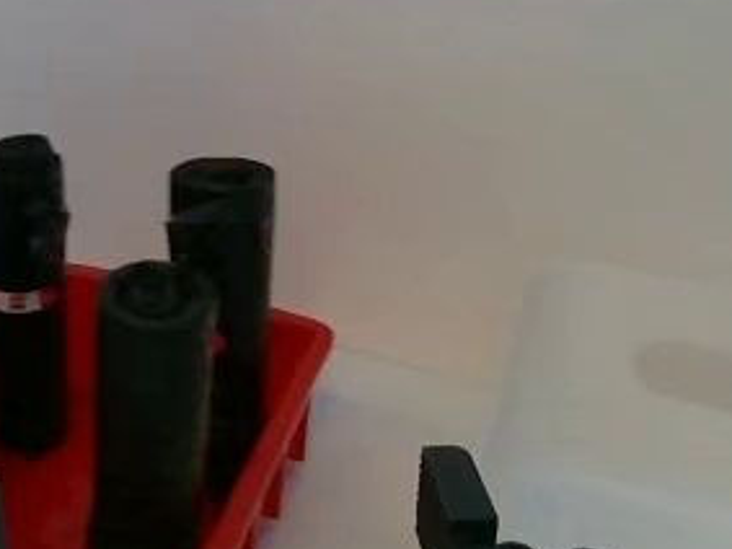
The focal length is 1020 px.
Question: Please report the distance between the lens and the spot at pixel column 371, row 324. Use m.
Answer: 0.627 m

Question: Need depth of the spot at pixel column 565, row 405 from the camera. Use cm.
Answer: 53.0 cm

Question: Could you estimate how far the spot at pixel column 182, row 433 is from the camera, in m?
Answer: 0.351 m

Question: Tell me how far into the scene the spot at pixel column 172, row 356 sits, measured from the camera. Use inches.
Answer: 13.0 in

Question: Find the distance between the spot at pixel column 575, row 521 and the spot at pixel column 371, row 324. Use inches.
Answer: 6.6 in

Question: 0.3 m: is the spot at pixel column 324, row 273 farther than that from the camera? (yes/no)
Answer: Yes

